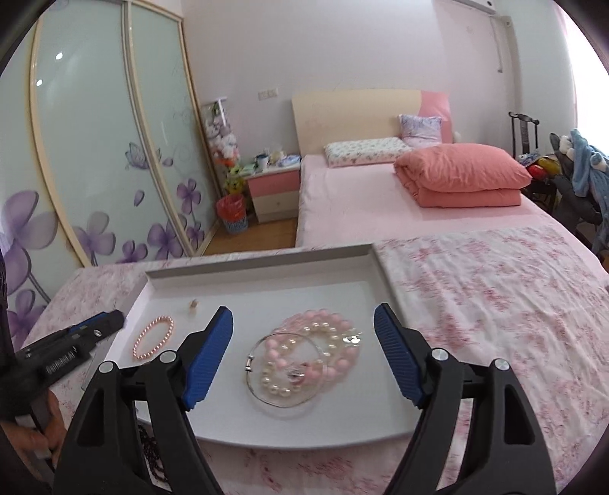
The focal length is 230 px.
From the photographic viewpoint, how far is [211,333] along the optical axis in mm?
87

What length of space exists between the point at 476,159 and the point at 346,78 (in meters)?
1.41

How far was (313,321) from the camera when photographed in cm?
21.8

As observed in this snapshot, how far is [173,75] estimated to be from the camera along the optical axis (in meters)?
1.35

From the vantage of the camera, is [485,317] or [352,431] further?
[485,317]

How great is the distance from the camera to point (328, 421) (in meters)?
0.14

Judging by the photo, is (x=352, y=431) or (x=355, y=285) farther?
(x=355, y=285)

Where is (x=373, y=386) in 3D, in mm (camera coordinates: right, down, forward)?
(57, 113, 161)

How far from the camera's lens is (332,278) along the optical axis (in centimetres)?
27.5

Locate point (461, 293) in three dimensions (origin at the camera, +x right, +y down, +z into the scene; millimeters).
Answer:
(179, 52, 219)

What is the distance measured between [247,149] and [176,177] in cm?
77.8

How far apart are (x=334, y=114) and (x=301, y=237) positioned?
140.2 cm

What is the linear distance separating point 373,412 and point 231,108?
230.4 cm

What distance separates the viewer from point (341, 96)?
1.71 meters

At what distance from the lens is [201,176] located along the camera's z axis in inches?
74.73

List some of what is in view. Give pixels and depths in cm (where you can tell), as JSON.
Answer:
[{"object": "grey tray", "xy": [266, 262], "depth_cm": 28.5}, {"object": "small earring", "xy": [194, 304], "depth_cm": 27.2}, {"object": "dark bead string", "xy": [152, 453]}, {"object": "folded orange quilt", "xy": [460, 174], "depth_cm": 85.6}, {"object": "thin silver hoop", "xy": [283, 371]}, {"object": "pink bead bracelet", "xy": [152, 337]}]

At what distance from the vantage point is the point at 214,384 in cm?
18.0

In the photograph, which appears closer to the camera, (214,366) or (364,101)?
(214,366)
